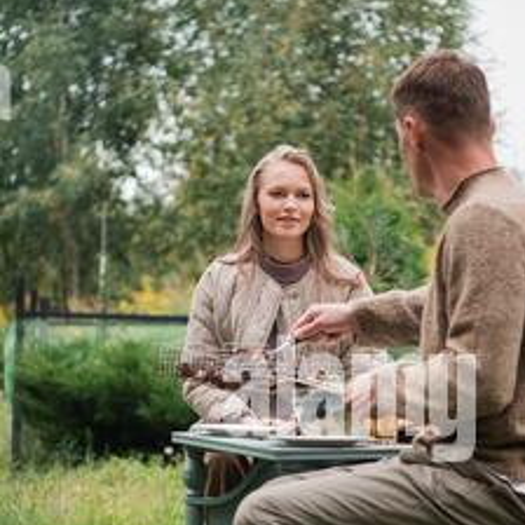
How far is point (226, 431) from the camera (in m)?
5.289
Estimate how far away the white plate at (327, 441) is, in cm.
506.6
